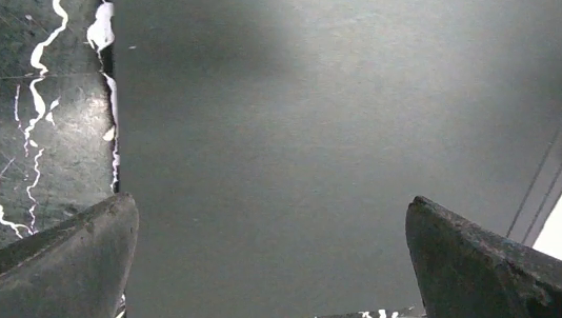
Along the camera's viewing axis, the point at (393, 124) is 10.4 in out.
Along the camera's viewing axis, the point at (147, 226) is 9.4 in out.
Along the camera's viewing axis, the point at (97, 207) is 5.1 in out.
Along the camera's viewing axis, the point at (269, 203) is 10.5 in out.
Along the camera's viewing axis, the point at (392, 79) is 9.8 in out.
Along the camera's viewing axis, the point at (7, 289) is 3.1 in out.
